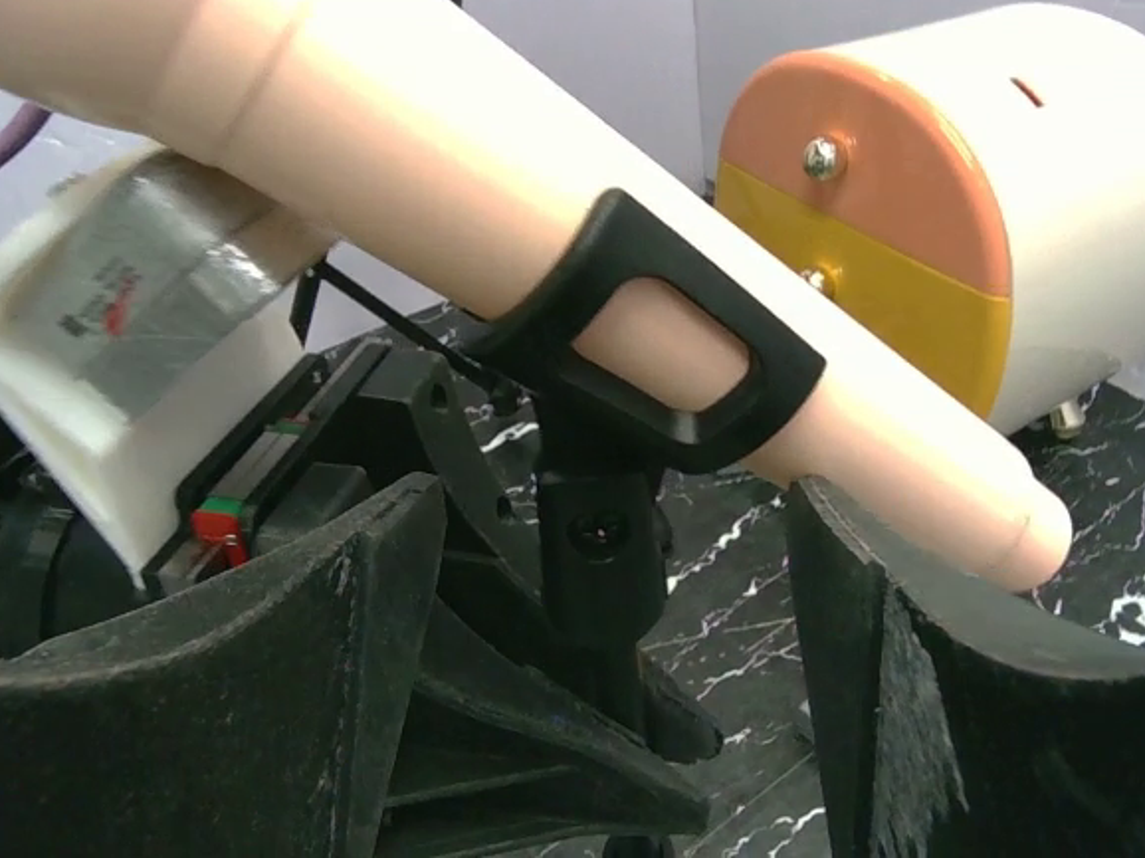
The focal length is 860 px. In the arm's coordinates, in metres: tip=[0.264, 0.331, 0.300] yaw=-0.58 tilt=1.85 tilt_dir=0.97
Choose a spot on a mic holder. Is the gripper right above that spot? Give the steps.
Mic holder: pixel (615, 436)
Going straight down, the gripper lands at: (610, 492)
Offset right in the image ≈ 0.003 m
Offset up in the image ≈ -0.004 m
Image right, in the arm's axes = (cos(yaw), sin(yaw)) = (cos(-0.58), sin(-0.58)) = (0.836, -0.548)
Image up, in the arm's axes = (-sin(yaw), cos(yaw)) = (0.548, 0.836)
Move = offset right × image right + offset up × image up = 0.003 × (0.836, -0.548) + (-0.004) × (0.548, 0.836) = (0.000, -0.005) m
Target = tip + move = (0.264, 0.331) + (0.000, -0.005) = (0.264, 0.326) m
Length of the move = √(0.000² + (-0.005)²) = 0.005 m
Lined up (within 0.02 m)? 0.005 < 0.02, so yes
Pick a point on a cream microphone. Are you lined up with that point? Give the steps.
Cream microphone: pixel (224, 30)
Going straight down, the gripper lands at: (610, 492)
Offset right in the image ≈ -0.032 m
Offset up in the image ≈ -0.015 m (measured in the arm's xy plane; from this camera angle, the point appears above the landing spot)
Image right, in the arm's axes = (cos(yaw), sin(yaw)) = (cos(-0.58), sin(-0.58)) = (0.836, -0.548)
Image up, in the arm's axes = (-sin(yaw), cos(yaw)) = (0.548, 0.836)
Move = offset right × image right + offset up × image up = -0.032 × (0.836, -0.548) + (-0.015) × (0.548, 0.836) = (-0.035, 0.005) m
Target = tip + move = (0.264, 0.331) + (-0.035, 0.005) = (0.229, 0.336) m
Length of the move = √((-0.035)² + 0.005²) = 0.035 m
Lined up (within 0.02 m)? 0.035 ≥ 0.02, so no
